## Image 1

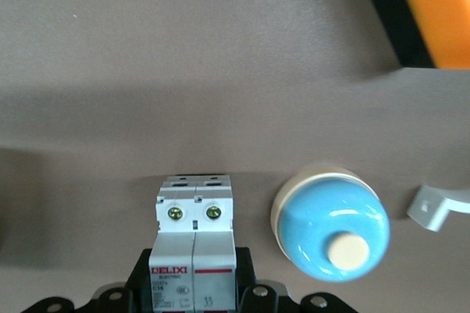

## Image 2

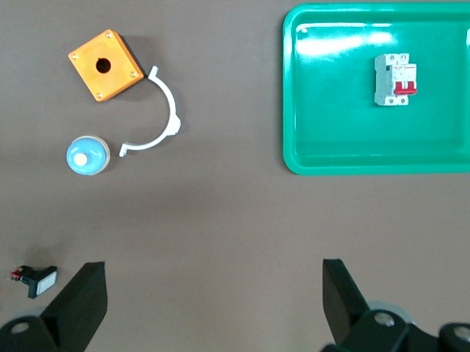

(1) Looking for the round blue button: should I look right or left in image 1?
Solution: Right.
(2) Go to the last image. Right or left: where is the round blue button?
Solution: Left.
